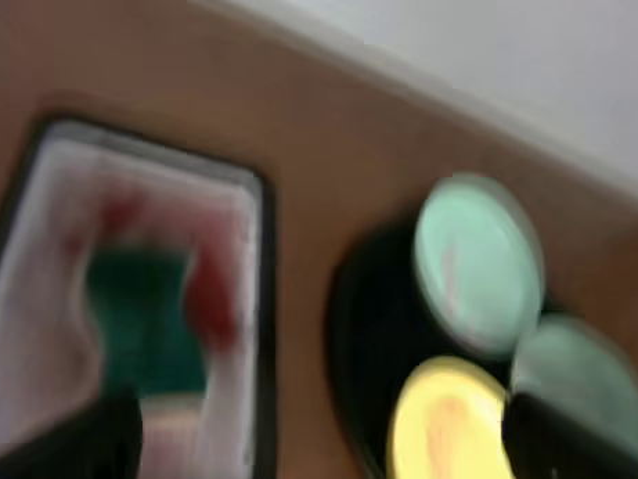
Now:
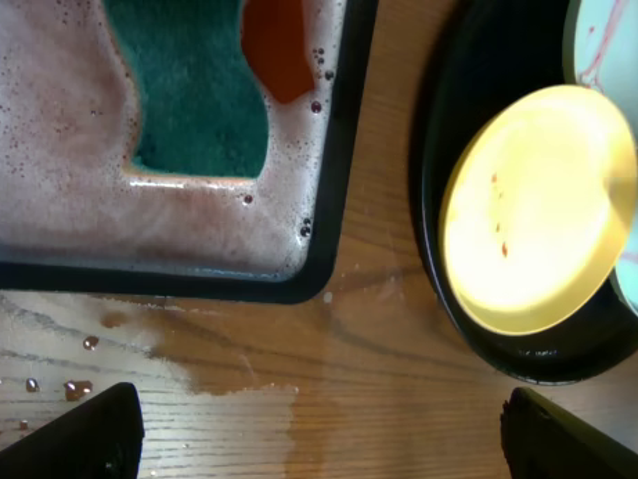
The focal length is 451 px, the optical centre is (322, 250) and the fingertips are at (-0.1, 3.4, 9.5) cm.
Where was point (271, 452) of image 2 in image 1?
out of view
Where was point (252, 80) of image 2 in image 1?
[192, 337]
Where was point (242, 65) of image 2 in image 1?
[184, 329]
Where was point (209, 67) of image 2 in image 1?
[159, 330]
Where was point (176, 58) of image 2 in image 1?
[133, 327]
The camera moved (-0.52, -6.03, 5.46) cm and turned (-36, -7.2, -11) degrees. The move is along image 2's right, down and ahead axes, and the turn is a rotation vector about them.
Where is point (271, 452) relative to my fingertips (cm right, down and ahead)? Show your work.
In image 1: out of view, so can't triangulate
Depth by eye ≈ 30.6 cm
Right of the camera = (x - centre x) × depth / focal length = (271 - 322) × 30.6 / 451 = -3.5 cm
Down from the camera = (y - centre y) × depth / focal length = (452 - 250) × 30.6 / 451 = 13.7 cm
From the fingertips = (right, down, depth) - fingertips = (-3.5, 13.7, 30.6) - (-0.1, 3.4, 9.5) = (-3.4, 10.3, 21.1) cm
Would the fingertips close on that exact spot? no
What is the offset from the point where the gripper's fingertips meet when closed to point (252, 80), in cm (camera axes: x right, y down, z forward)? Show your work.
In image 1: (192, 337)
Lens distortion: small
Corrected for the turn = (192, 337) rotated by (36, 7.2, 11) degrees = (258, 18)
Disparity in y = 18 - 80 = -62 px
Pixels from centre = 18 - 250 = -232 px
Depth = (focal length × move down - pixels from centre × move ahead) / disparity = (451 × (-6.03) - (-232) × 5.46) / (-62) = (-2719.53 - (-1266.72)) / (-62) = -1452.81 / (-62) = 23.4 cm
Right of the camera = (x - centre x) × depth / focal length = (252 - 322) × 23.4 / 451 = -3.6 cm
Down from the camera = (y - centre y) × depth / focal length = (80 - 250) × 23.4 / 451 = -8.8 cm
From the fingertips = (right, down, depth) - fingertips = (-3.6, -8.8, 23.4) - (-0.1, 3.4, 9.5) = (-3.5, -12.2, 13.9) cm
Would the fingertips close on that exact spot? no
